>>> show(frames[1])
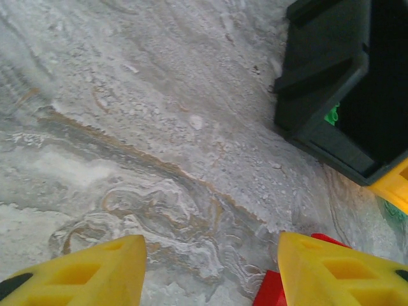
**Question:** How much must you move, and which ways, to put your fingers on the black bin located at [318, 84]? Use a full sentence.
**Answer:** From the current fingertip position, the black bin located at [318, 84] is reached by moving 7.9 cm to the right, 3.9 cm up and 11.8 cm forward.

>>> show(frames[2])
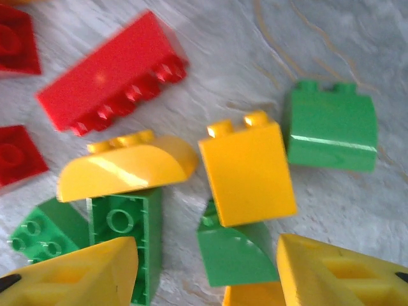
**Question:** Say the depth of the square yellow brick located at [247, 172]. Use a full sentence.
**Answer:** In camera coordinates, the square yellow brick located at [247, 172] has a depth of 10.1 cm.

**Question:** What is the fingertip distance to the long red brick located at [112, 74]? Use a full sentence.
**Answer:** The Euclidean distance from the gripper fingertips to the long red brick located at [112, 74] is 7.9 cm.

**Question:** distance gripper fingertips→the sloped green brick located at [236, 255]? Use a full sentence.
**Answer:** From the end effector fingertips to the sloped green brick located at [236, 255] it is 2.2 cm.

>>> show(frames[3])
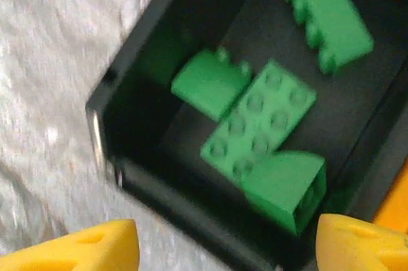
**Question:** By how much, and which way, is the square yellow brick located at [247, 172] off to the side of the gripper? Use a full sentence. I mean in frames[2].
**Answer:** Relative to the jaws, the side-to-side position of the square yellow brick located at [247, 172] is 1.6 cm to the right.

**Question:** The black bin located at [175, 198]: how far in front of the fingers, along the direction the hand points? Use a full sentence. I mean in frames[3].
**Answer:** The along-axis distance from the fingertips to the black bin located at [175, 198] works out to 7.1 cm.

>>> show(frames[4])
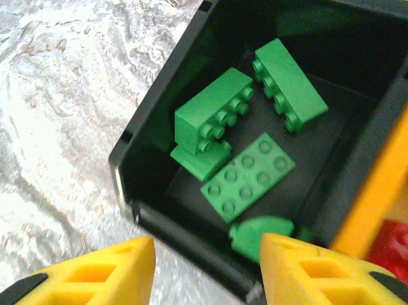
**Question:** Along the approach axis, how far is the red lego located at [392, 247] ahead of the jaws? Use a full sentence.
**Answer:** The forward distance from the fingertips along the tool axis to the red lego located at [392, 247] is 3.9 cm.

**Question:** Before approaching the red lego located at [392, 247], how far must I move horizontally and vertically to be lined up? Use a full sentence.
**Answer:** Before approaching the red lego located at [392, 247], the arm must first move 11.1 cm to the right and 4.3 cm down.

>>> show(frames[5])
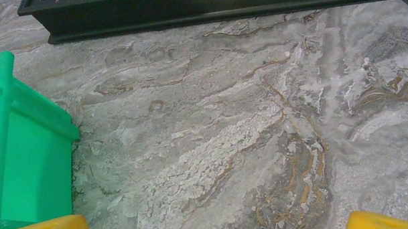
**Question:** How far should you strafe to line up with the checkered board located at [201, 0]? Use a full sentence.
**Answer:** To line the gripper up with the checkered board located at [201, 0], it needs to move 1.3 cm to the left.

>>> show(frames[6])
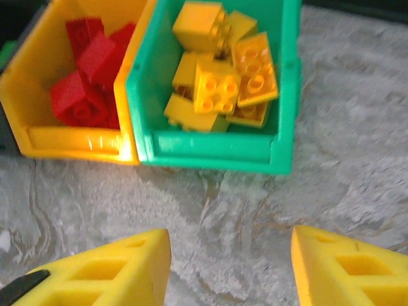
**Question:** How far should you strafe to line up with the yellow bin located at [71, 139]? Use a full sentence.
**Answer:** Compared with the fingertips, the yellow bin located at [71, 139] sits off to the side by 13.5 cm to the left.

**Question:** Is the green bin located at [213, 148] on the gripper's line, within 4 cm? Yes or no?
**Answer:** yes

